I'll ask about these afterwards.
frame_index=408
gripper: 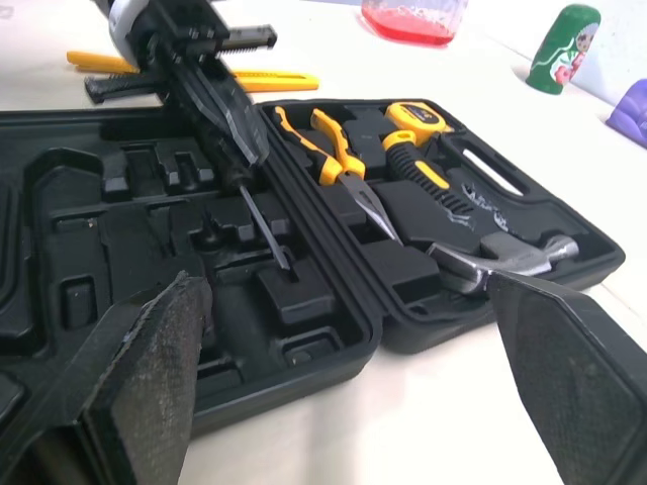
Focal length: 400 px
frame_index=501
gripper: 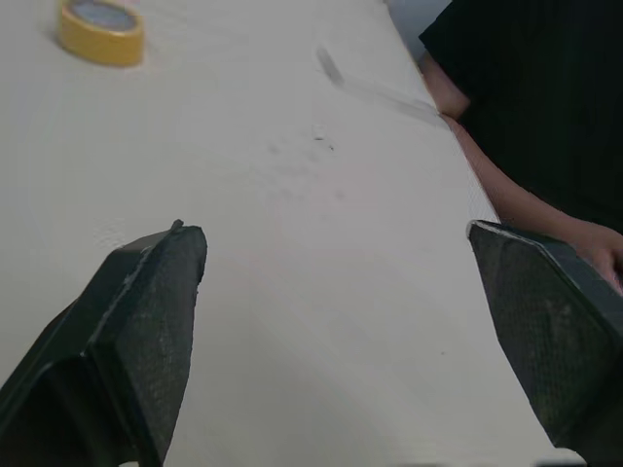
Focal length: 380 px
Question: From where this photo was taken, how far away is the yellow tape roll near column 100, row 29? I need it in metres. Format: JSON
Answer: {"answer_m": 0.22}

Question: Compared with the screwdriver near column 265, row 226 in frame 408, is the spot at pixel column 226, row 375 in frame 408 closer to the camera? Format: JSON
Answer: {"answer": true}

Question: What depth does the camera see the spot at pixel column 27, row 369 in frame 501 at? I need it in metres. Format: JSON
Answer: {"answer_m": 0.05}

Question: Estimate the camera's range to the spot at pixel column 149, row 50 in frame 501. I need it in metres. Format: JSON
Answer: {"answer_m": 0.27}

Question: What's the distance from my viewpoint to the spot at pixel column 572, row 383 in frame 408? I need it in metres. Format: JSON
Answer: {"answer_m": 0.07}

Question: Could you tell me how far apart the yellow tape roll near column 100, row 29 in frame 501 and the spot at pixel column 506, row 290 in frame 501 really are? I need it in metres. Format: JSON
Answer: {"answer_m": 0.25}

